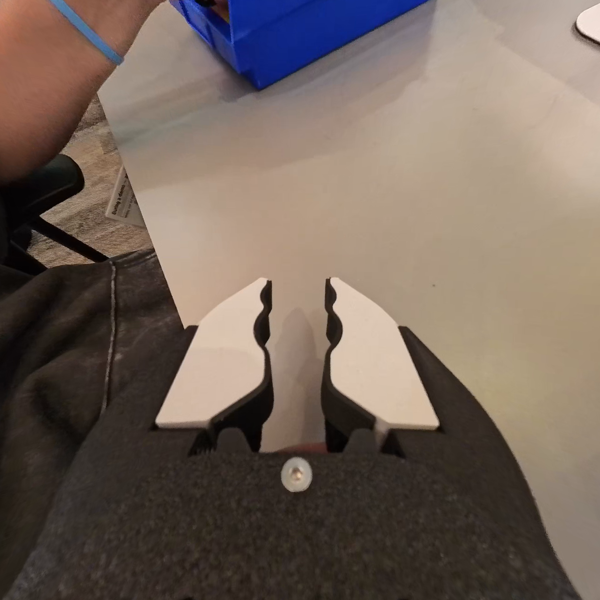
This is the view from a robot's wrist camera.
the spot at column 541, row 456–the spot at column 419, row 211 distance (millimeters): 186
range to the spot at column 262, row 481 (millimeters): 48
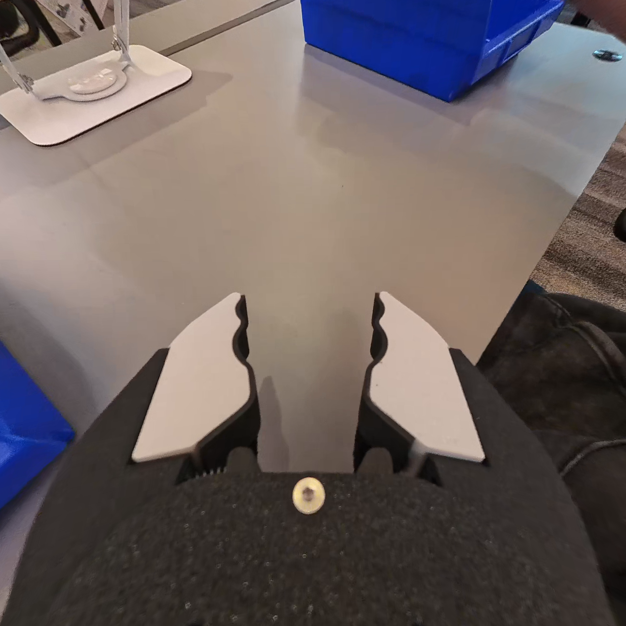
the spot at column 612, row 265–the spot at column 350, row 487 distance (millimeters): 1580
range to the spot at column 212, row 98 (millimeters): 349
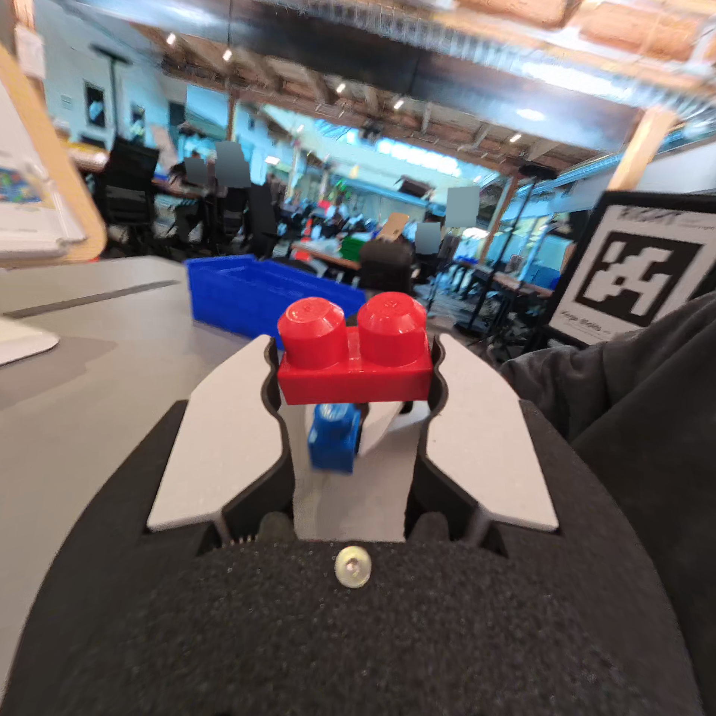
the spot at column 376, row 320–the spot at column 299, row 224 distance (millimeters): 5246
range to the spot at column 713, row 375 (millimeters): 259
